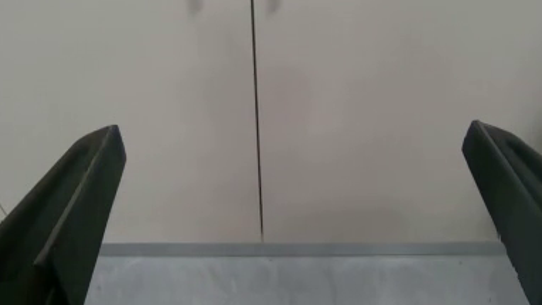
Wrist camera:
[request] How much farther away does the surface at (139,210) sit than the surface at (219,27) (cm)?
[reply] approximately 21.8 cm
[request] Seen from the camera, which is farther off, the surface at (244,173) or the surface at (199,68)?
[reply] the surface at (244,173)
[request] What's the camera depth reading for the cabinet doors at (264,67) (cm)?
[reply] approximately 53.4 cm
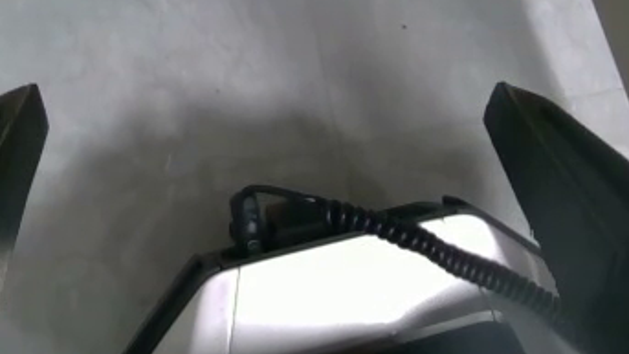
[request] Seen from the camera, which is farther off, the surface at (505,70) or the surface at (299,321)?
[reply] the surface at (505,70)
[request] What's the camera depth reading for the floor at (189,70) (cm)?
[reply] approximately 70.4 cm
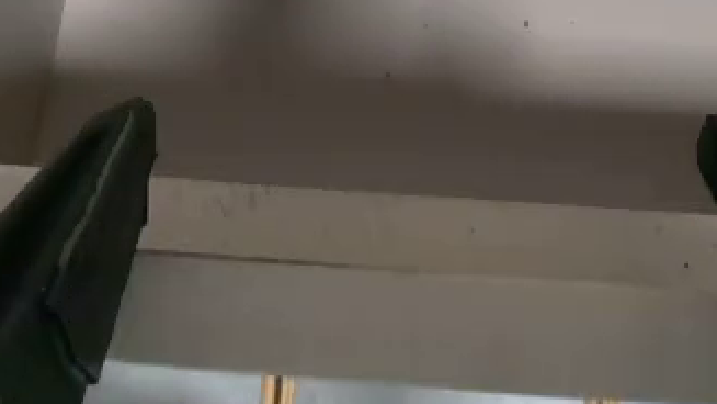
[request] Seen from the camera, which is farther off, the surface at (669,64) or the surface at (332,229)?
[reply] the surface at (669,64)
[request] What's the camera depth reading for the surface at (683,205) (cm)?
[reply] approximately 37.2 cm
